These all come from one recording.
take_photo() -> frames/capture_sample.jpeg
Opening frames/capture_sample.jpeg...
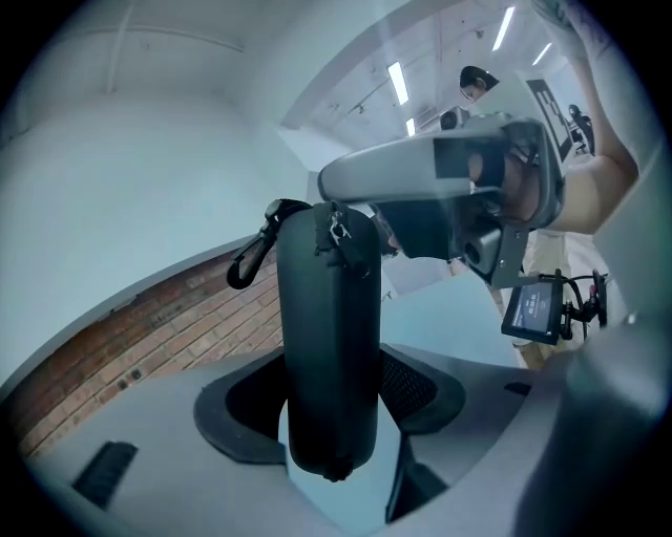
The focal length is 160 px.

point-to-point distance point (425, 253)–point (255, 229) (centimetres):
83.5
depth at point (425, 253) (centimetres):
11.5
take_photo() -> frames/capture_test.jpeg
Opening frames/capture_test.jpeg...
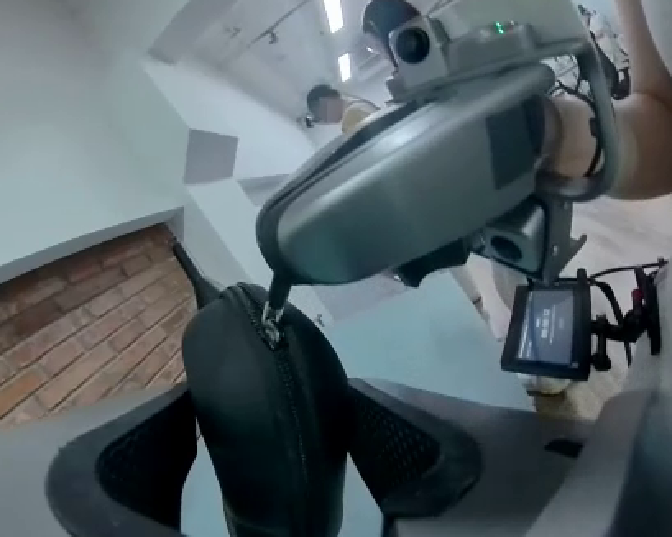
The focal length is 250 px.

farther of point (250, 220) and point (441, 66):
point (250, 220)
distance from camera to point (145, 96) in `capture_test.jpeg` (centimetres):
68.7
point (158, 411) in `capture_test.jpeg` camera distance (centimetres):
6.8
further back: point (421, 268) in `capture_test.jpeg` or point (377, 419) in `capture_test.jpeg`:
point (421, 268) in `capture_test.jpeg`
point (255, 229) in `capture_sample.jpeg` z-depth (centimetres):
76.6
